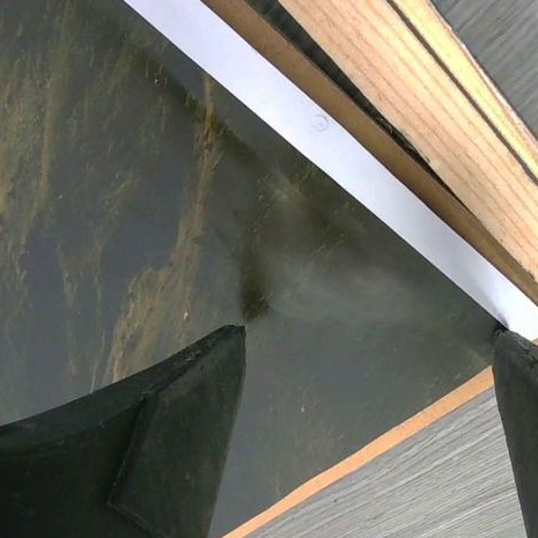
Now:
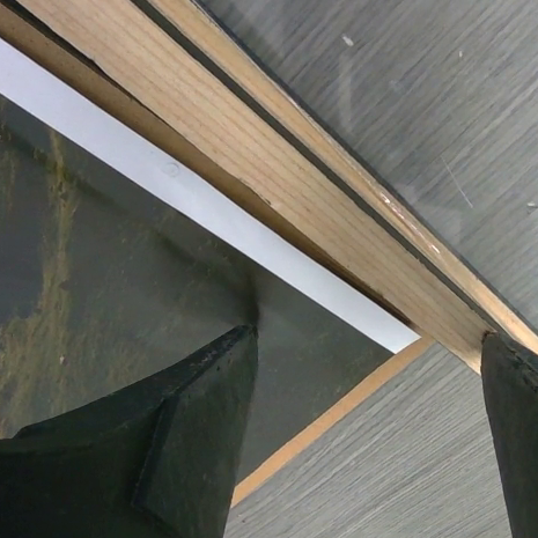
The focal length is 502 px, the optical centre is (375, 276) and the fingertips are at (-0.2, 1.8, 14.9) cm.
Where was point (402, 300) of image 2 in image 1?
out of view
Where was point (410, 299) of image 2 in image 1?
out of view
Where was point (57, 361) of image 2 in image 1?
[181, 316]
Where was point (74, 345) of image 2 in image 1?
[199, 302]
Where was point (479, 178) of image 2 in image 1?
out of view
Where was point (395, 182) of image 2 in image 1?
out of view
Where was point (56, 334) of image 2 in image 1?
[183, 289]
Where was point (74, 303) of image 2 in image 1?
[204, 259]
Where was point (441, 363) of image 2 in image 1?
out of view
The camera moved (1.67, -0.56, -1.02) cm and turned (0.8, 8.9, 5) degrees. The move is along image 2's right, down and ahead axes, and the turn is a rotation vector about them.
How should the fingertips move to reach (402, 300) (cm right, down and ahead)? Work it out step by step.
Match in image 1: out of view, so can't triangulate
Depth ≈ 13.8 cm
Right of the camera = (x − centre x) × depth ÷ focal length = (402 − 375) × 13.8 ÷ 502 = 0.7 cm
Down from the camera = (y − centre y) × depth ÷ focal length = (300 − 276) × 13.8 ÷ 502 = 0.7 cm
From the fingertips = (right, down, depth) − fingertips = (0.7, 0.7, 13.8) − (-0.2, 1.8, 14.9) = (0.9, -1.1, -1.1) cm
Between the fingers? maybe
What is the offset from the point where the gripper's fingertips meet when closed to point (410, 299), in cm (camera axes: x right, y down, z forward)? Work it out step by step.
Match in image 1: out of view, so can't triangulate
Depth ≈ 13.7 cm
Right of the camera = (x − centre x) × depth ÷ focal length = (410 − 375) × 13.7 ÷ 502 = 1.0 cm
Down from the camera = (y − centre y) × depth ÷ focal length = (299 − 276) × 13.7 ÷ 502 = 0.6 cm
From the fingertips = (right, down, depth) − fingertips = (1.0, 0.6, 13.7) − (-0.2, 1.8, 14.9) = (1.2, -1.2, -1.2) cm
Between the fingers? maybe
